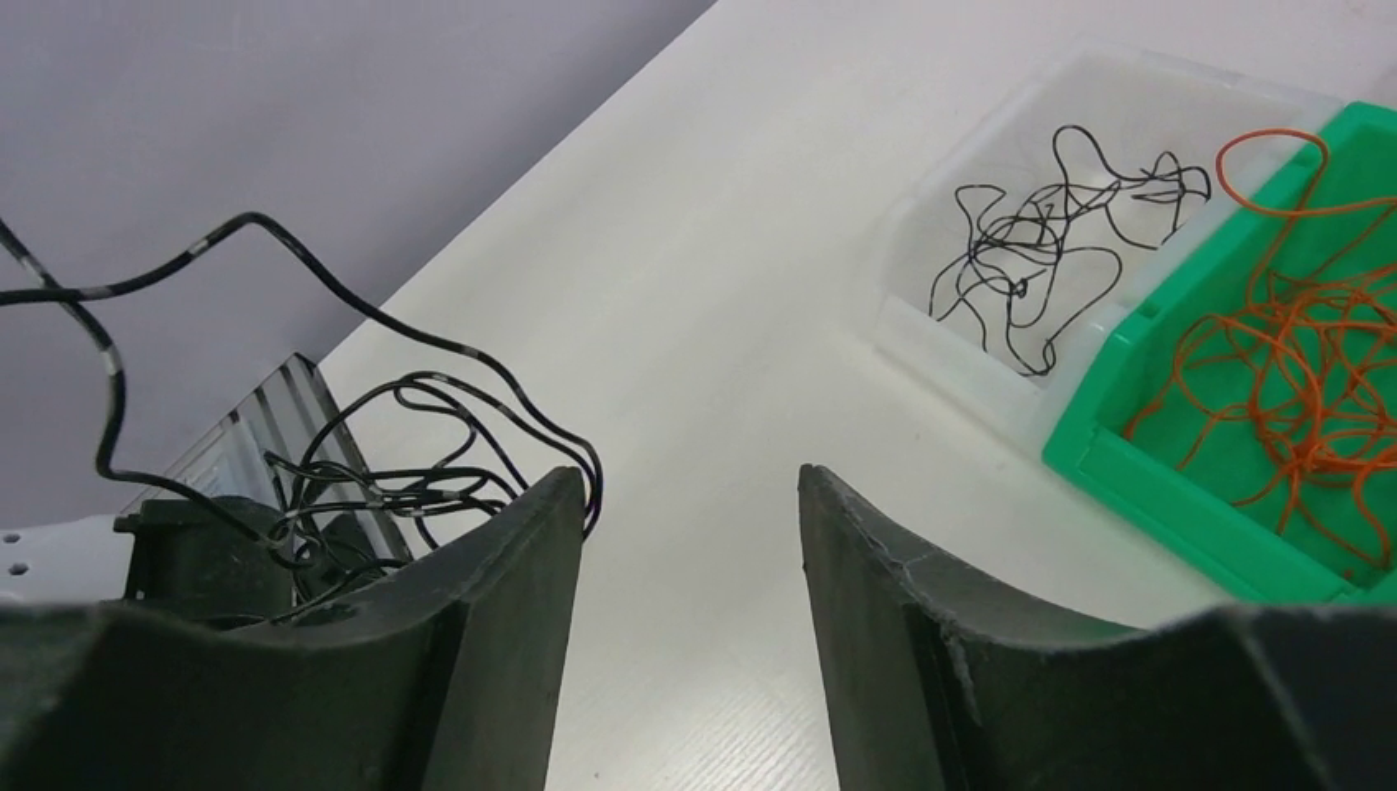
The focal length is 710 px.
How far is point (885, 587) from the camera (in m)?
0.083
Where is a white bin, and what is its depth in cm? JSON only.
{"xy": [1157, 106], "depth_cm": 34.5}
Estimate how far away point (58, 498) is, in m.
0.595
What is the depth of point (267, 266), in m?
0.593
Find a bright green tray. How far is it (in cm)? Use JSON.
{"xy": [1272, 567], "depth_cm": 25.1}
